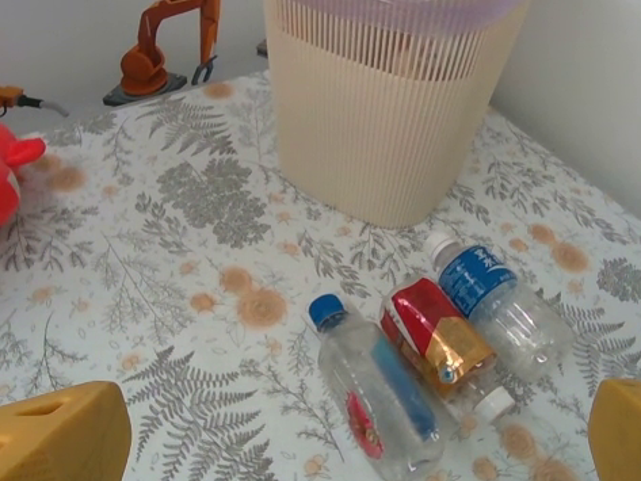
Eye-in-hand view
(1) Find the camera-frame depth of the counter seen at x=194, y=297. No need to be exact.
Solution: About 0.52 m
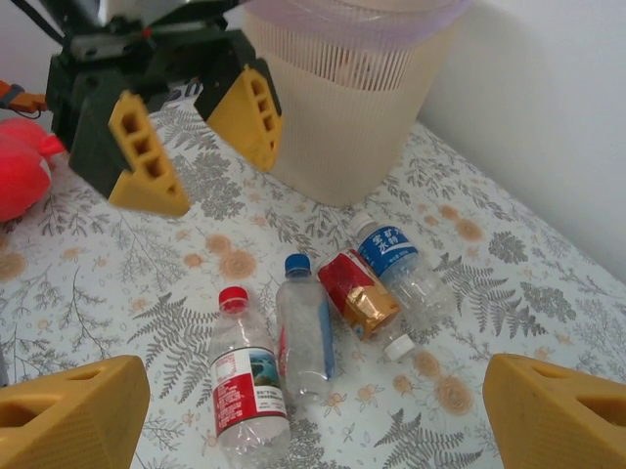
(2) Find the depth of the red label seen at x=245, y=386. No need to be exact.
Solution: About 0.33 m
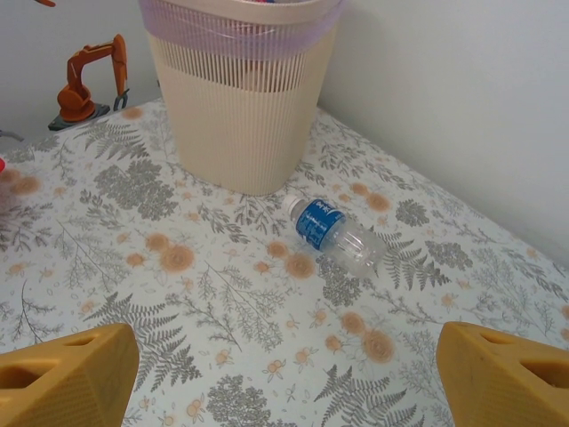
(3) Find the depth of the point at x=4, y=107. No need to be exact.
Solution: About 0.62 m
